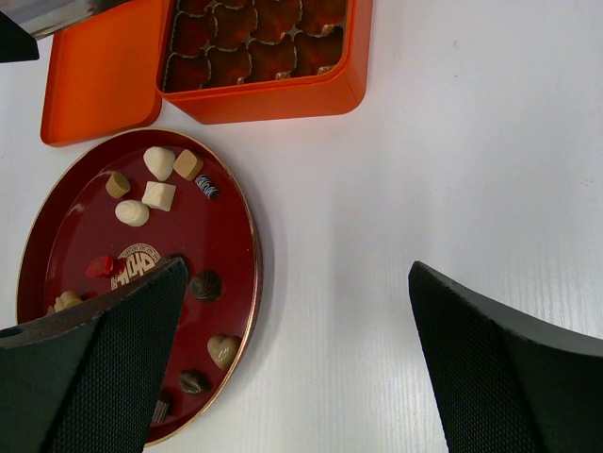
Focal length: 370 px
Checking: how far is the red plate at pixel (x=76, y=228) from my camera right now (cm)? 42.0 centimetres.
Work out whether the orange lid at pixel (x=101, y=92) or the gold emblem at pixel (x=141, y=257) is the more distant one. The orange lid.
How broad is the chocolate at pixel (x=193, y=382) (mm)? 25 millimetres.
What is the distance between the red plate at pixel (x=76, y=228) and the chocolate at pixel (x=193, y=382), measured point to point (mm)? 236 millimetres.
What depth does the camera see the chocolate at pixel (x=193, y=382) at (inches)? 12.4 inches.
